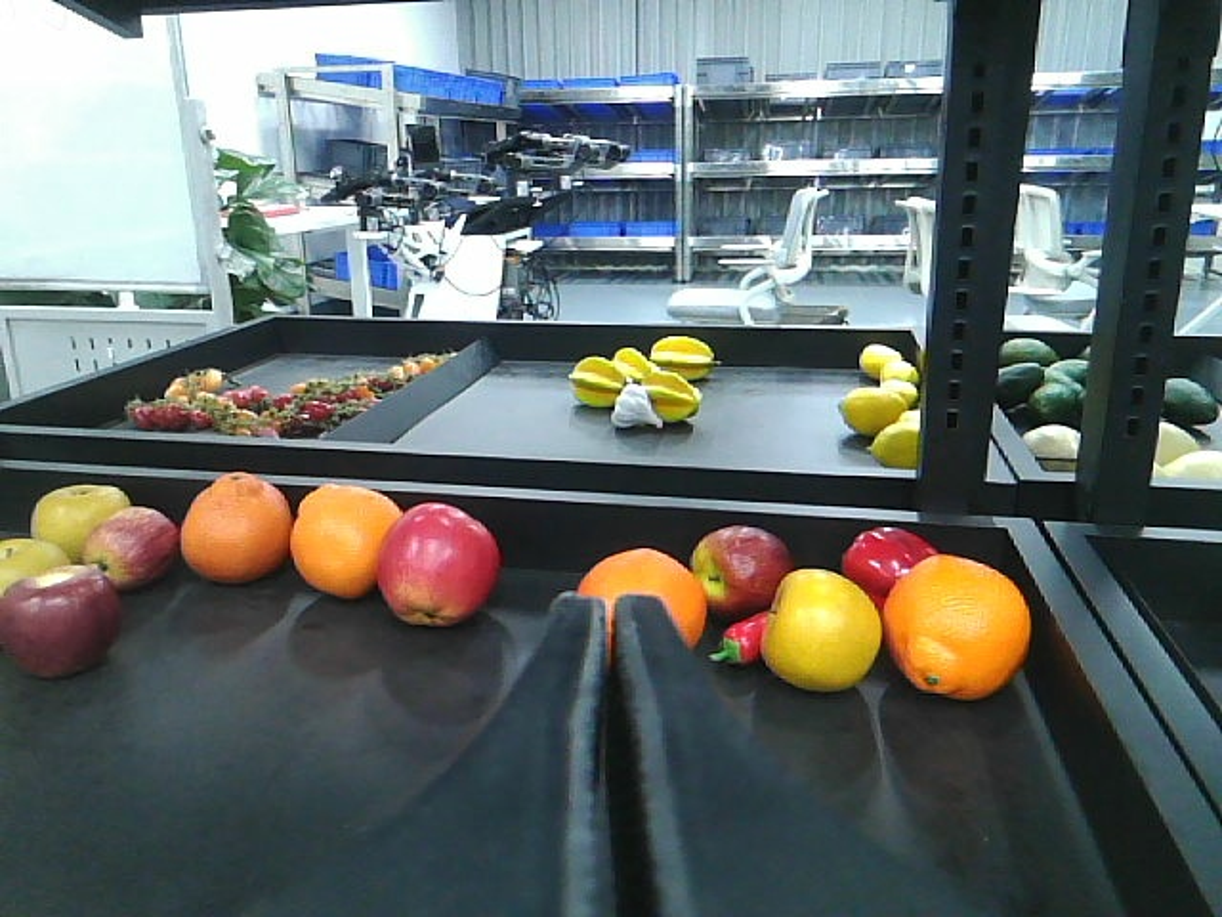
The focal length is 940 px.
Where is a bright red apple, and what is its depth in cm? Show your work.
Pixel: (739, 564)
Edge pixels: (725, 527), (760, 608)
Apparent size = sqrt((760 - 725)^2 + (608 - 527)^2) = 88 px
Real size ≈ 6.8 cm
Distance from the camera = focal length * real size / apparent size = 940 * 6.8 / 88 = 72.6 cm
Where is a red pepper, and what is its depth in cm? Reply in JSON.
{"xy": [884, 553], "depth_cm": 73.2}
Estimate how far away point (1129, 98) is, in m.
0.699
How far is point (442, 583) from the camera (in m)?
0.724
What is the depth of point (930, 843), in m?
0.517
